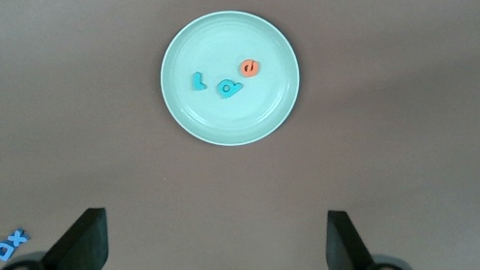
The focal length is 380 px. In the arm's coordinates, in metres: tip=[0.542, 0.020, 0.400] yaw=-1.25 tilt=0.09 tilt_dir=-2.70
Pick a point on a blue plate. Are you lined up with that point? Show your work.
Blue plate: pixel (228, 67)
Spot straight below the gripper: (232, 67)
Error right in the picture ≈ -0.005 m
Error up in the picture ≈ 0.002 m
Picture right, in the arm's axes = (cos(yaw), sin(yaw)) = (cos(-1.25), sin(-1.25)) = (0.315, -0.949)
Picture up, in the arm's axes = (-sin(yaw), cos(yaw)) = (0.949, 0.315)
Move = error right × picture right + error up × picture up = -0.005 × (0.315, -0.949) + 0.002 × (0.949, 0.315) = (0.000, 0.005) m
Target = tip + move = (0.542, 0.020) + (0.000, 0.005) = (0.542, 0.025) m
Distance to move = √(0.000² + 0.005²) = 0.005 m
Lined up (within 0.02 m)? 0.005 < 0.02, so yes
